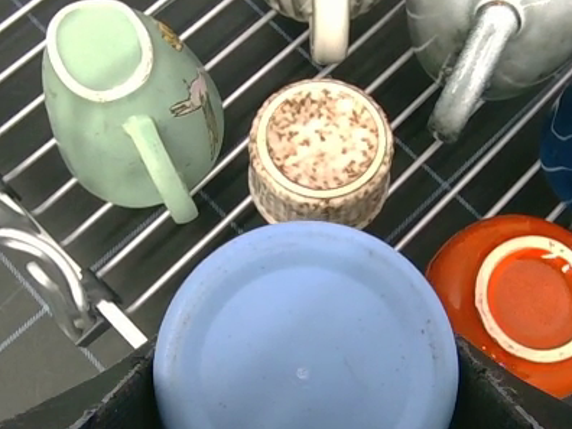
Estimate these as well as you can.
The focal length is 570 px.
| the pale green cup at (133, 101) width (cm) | 8.2 |
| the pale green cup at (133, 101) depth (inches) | 9.1 |
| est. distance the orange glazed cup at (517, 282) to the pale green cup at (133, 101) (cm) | 17.0 |
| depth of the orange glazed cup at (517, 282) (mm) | 219 |
